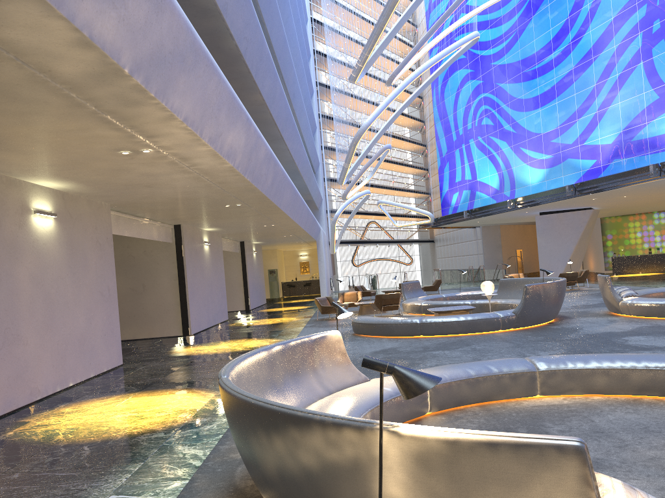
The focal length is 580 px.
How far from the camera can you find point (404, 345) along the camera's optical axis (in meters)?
11.7

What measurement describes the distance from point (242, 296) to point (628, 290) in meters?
18.7

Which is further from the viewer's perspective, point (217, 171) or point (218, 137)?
point (217, 171)

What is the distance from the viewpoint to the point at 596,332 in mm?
11361

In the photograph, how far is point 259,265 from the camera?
106 ft

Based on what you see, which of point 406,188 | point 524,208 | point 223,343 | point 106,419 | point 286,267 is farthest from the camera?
point 406,188

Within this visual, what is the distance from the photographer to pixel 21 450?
617 centimetres

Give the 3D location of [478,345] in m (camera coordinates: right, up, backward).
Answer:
(2.78, -1.46, -10.91)

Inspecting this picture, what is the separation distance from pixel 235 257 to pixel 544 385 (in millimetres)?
23283

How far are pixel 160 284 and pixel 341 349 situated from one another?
12.7m

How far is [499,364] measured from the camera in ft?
21.6

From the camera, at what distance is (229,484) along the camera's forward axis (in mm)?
4609

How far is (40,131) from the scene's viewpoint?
6407mm

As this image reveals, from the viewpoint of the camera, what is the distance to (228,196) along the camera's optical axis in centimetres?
1270

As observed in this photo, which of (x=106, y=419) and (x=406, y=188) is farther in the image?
(x=406, y=188)

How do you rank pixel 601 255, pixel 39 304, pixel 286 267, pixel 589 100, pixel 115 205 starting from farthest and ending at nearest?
pixel 286 267, pixel 601 255, pixel 589 100, pixel 115 205, pixel 39 304

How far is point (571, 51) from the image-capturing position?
28417mm

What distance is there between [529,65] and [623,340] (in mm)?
25522

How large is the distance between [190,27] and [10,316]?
519 centimetres

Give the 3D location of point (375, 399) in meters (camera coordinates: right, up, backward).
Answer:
(0.41, -1.25, -5.52)

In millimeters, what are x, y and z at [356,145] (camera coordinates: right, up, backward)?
(1064, 5531, -25831)

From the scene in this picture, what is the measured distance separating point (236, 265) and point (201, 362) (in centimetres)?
1711

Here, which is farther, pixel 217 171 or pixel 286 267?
pixel 286 267
